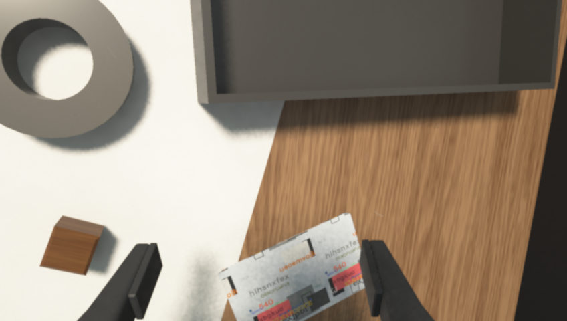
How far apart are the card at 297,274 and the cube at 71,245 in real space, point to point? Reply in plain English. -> From the card at 297,274 to the cube at 71,245 it is 0.121 m.
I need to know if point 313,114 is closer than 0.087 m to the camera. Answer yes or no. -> No
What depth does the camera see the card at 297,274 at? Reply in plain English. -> The camera's distance to the card at 297,274 comes out to 0.224 m.
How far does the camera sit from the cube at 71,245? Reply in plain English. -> The cube at 71,245 sits 0.164 m from the camera.
